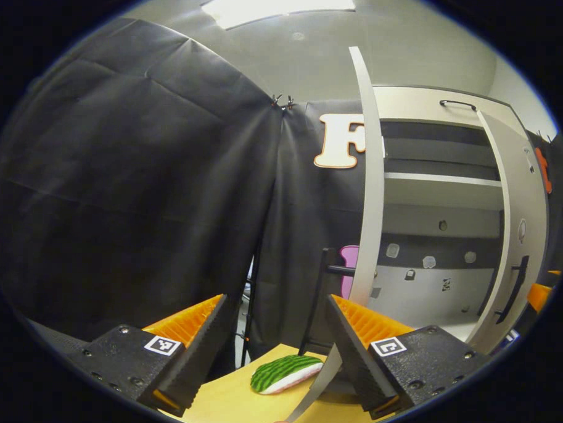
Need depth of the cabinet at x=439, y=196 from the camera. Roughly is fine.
41 centimetres
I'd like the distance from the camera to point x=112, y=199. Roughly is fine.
29 centimetres
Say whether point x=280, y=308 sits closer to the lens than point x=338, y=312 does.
no
